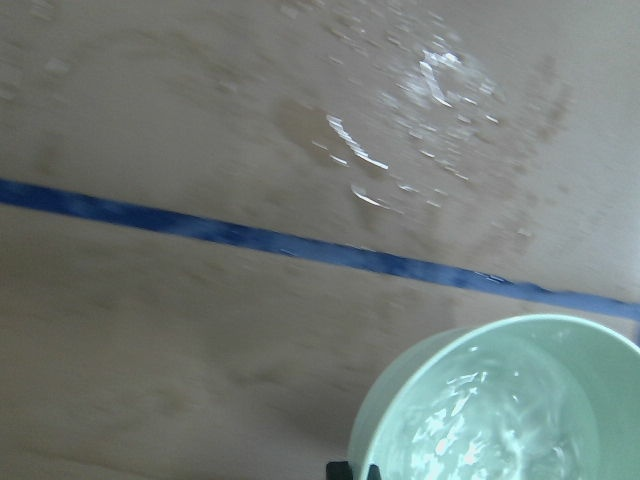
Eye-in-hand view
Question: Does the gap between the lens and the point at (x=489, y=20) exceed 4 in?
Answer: Yes.

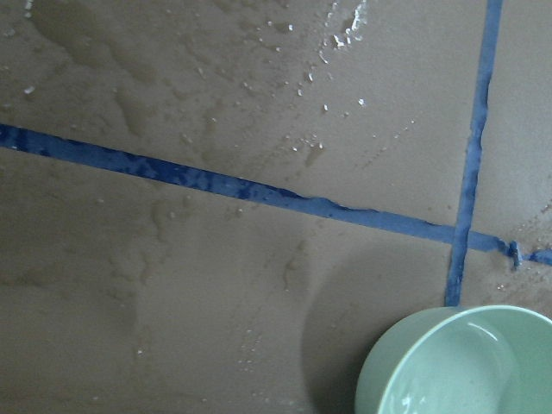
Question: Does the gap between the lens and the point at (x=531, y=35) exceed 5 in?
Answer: Yes.

